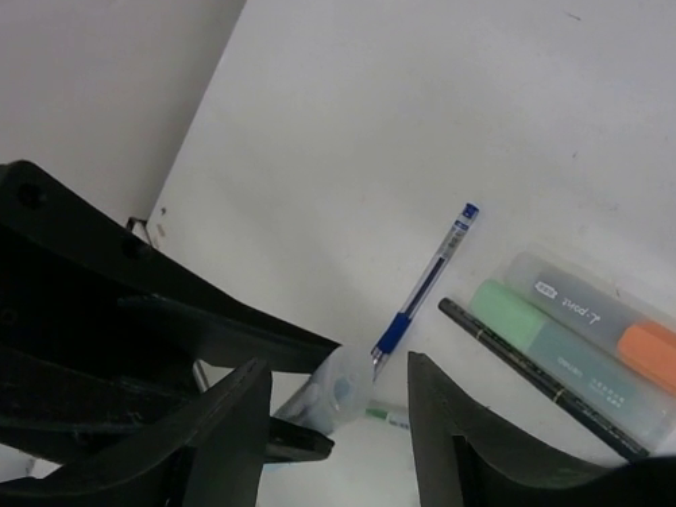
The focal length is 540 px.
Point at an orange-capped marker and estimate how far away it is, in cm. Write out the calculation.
Pixel: (625, 336)
Opposite edges: (606, 351), (633, 309)
Size in pixels = sqrt((633 - 606)^2 + (351 - 309)^2) = 50 px
Physical size: about 2.3 cm
Depth = focal length * physical size / size in pixels = 540 * 2.3 / 50 = 24.8 cm
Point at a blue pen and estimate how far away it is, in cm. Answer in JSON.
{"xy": [425, 285], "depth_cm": 34.6}
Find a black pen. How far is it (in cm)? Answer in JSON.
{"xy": [537, 374], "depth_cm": 27.9}
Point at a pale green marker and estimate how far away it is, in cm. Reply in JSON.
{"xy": [557, 343], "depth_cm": 26.4}
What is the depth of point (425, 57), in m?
0.375
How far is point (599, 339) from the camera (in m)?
0.251
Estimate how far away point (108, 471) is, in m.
0.073
